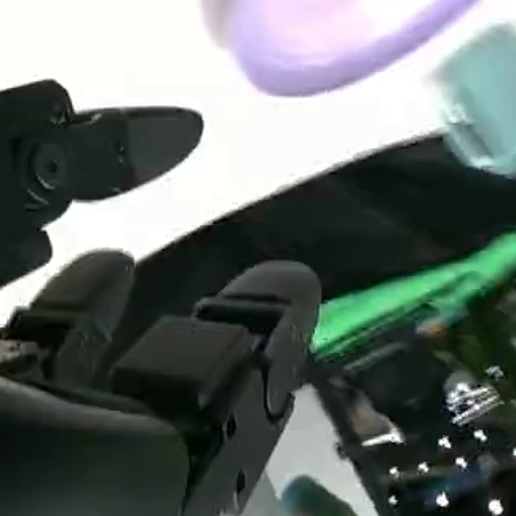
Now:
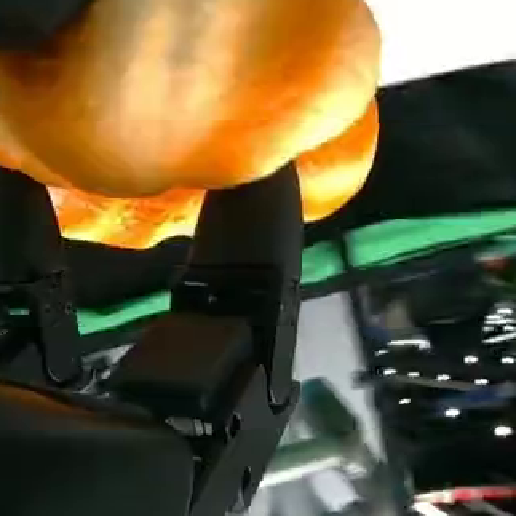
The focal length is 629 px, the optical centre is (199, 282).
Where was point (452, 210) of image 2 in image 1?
[382, 280]
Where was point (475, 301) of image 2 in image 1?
[432, 379]
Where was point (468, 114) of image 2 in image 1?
[372, 197]
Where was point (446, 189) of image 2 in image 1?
[371, 263]
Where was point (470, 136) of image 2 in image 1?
[379, 215]
